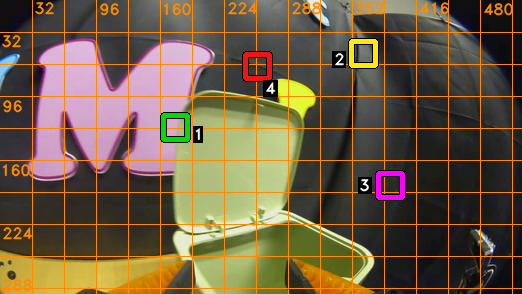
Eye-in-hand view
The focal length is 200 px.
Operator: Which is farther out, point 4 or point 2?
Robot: point 2
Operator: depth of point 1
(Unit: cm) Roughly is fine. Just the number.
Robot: 35
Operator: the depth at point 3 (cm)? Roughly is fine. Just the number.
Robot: 50
